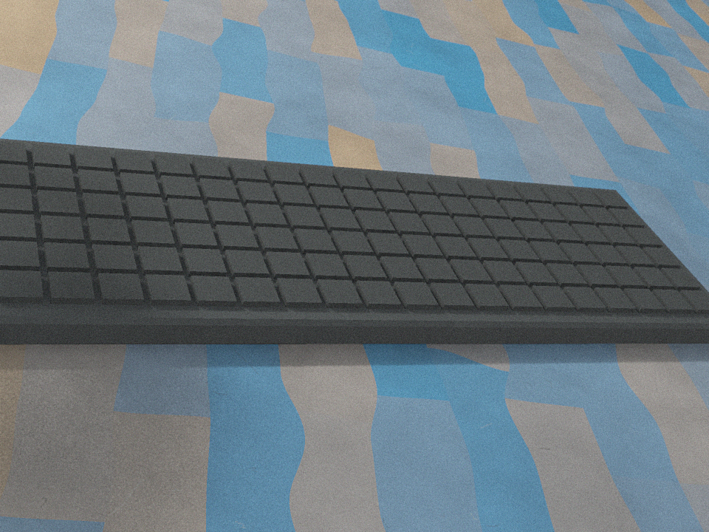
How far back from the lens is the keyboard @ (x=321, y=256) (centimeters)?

43.6

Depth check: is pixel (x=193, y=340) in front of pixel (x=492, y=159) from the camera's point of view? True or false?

true

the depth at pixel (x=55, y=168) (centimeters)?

43.1

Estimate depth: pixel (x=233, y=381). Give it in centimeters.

37.8

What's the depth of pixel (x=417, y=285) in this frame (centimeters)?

43.9

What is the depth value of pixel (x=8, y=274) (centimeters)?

36.5

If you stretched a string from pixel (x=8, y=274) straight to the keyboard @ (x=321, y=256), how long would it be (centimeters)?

13.7

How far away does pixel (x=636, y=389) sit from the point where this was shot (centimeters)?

45.3

